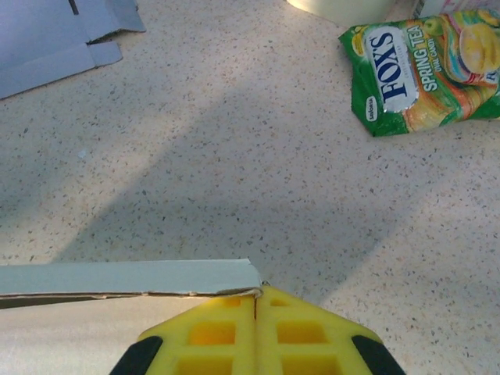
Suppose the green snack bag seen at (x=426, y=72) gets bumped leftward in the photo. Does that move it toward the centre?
yes
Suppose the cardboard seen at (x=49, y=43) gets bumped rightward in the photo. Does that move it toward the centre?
yes
